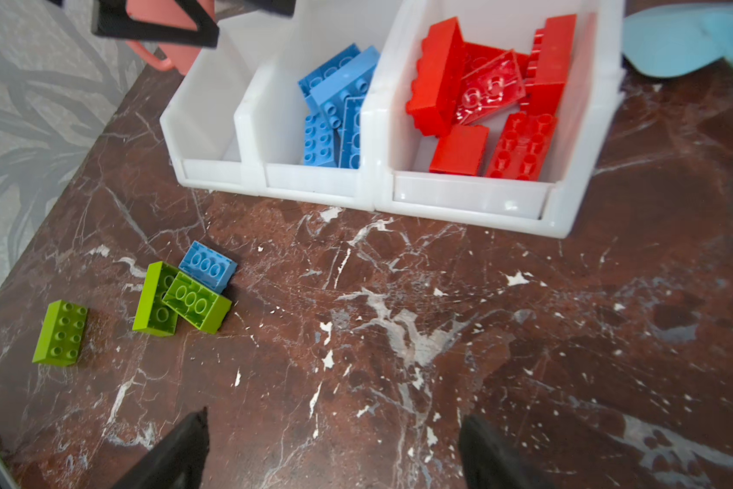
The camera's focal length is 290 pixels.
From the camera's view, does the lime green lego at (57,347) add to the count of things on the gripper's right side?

No.

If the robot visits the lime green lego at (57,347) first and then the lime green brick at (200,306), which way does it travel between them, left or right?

Right.

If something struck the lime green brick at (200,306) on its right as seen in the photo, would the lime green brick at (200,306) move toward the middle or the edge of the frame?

The edge.

